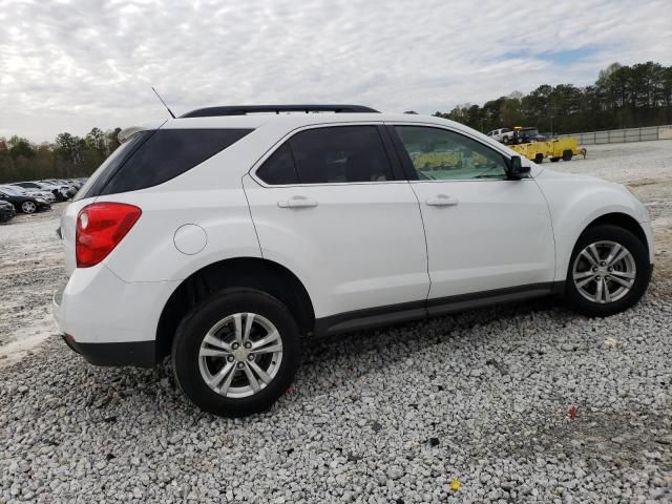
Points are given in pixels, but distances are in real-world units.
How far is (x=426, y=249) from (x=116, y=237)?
1.95 metres

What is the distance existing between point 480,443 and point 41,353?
3.79m

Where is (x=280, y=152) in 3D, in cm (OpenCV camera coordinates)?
(-35, -63, 324)

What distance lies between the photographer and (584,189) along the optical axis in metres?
4.14

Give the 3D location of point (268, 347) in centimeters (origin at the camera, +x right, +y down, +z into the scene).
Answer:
(-41, 57, 307)

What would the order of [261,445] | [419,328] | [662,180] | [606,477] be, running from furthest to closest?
[662,180], [419,328], [261,445], [606,477]

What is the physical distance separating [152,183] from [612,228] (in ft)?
11.6

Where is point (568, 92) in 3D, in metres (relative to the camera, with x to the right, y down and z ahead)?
(33.65, -23.02, 73.62)

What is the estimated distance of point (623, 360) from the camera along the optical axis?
350cm

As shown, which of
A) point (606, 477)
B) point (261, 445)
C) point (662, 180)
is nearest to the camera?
point (606, 477)

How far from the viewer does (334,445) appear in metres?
2.82

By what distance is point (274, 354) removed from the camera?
10.2 feet

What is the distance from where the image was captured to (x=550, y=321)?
428 centimetres

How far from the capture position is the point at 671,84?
6925 cm

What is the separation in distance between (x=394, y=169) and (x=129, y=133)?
1.76m

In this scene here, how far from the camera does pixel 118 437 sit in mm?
3018

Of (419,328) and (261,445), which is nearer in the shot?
(261,445)

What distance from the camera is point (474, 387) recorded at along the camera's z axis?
10.9ft

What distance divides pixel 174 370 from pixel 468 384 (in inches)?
73.6

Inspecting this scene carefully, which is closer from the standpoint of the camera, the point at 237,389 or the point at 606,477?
the point at 606,477

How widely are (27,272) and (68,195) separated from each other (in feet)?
97.4

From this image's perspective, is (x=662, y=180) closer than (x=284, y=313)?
No

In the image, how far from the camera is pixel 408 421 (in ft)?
9.80
